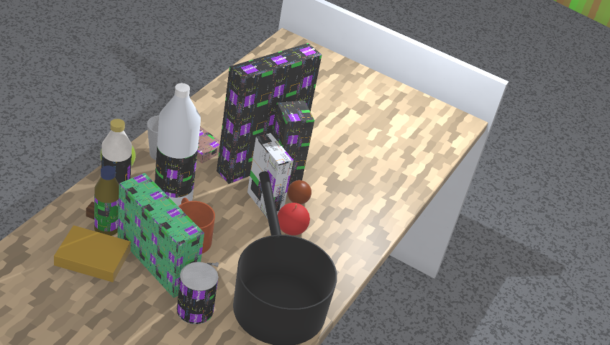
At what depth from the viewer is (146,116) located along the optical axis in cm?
329.6

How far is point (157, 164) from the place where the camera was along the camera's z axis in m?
1.999

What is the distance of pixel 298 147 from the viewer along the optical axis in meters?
2.075

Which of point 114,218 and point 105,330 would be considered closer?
point 105,330

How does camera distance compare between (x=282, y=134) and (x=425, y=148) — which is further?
(x=425, y=148)

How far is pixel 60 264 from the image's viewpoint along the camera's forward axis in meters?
1.872

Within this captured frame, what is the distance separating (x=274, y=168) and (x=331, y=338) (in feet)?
2.770

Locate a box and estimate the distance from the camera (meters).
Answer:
(157, 231), 1.809 meters

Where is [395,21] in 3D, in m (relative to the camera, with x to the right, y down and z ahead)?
(0.402, -0.671, 4.067)

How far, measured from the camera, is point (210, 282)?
176.5 cm

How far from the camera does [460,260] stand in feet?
9.806

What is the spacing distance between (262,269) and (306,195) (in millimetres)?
246

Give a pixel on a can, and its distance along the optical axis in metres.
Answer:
(197, 292), 1.756 metres

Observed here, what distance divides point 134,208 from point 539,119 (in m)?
2.247

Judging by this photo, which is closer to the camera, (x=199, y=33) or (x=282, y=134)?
(x=282, y=134)

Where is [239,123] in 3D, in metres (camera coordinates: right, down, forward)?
(-0.147, -0.110, 2.034)

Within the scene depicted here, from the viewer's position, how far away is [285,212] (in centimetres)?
201.7

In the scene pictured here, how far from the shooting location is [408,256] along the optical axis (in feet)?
9.569

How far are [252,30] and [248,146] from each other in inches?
71.21
